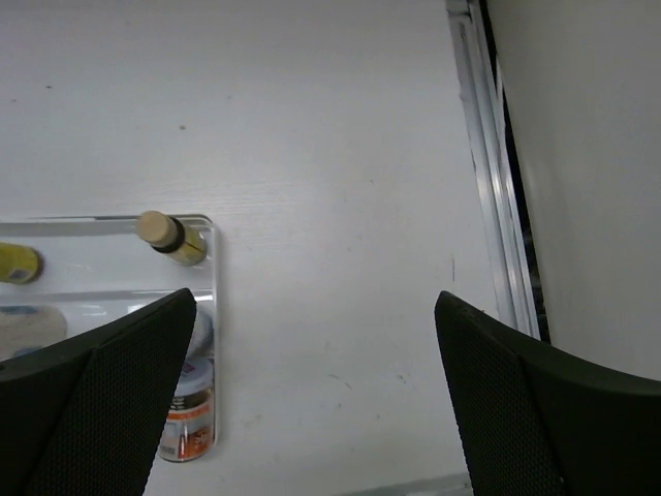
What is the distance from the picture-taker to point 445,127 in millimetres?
567

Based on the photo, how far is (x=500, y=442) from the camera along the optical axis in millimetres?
92

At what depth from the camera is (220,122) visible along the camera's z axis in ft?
1.741

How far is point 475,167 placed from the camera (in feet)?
1.865

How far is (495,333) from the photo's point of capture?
101mm

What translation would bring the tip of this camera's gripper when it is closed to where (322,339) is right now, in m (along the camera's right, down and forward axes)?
(-0.004, 0.091, 0.361)

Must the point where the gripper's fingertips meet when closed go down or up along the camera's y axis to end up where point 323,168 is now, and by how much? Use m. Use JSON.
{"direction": "up", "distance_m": 0.130}

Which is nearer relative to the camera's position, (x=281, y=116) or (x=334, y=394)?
(x=334, y=394)

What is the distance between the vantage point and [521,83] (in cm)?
57.6

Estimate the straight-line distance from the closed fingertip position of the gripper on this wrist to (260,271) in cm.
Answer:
37.2

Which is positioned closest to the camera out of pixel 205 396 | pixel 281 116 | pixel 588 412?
pixel 588 412

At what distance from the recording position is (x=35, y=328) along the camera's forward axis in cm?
41.2

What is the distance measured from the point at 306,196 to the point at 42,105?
352 millimetres

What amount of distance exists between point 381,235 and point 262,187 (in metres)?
0.167

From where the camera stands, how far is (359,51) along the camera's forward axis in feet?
1.861

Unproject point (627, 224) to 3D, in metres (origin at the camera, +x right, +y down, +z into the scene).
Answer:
(0.318, -0.032, 0.429)

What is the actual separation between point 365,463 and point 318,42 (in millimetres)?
560

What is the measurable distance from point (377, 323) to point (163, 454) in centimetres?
28.1

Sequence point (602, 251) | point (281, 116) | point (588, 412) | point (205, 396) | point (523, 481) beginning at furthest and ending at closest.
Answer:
point (281, 116)
point (602, 251)
point (205, 396)
point (523, 481)
point (588, 412)

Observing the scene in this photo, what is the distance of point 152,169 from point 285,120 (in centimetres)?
18.4

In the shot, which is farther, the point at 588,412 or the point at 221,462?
the point at 221,462

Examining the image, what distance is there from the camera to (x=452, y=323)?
0.415 feet

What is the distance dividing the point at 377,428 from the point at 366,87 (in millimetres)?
454

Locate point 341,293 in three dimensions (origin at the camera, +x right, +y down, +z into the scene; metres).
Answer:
(0.013, 0.051, 0.520)

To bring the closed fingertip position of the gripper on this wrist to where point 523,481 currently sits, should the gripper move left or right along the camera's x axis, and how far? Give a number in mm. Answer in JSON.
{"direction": "right", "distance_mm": 46}

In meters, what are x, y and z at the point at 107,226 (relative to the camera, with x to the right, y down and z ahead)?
(-0.273, -0.033, 0.492)
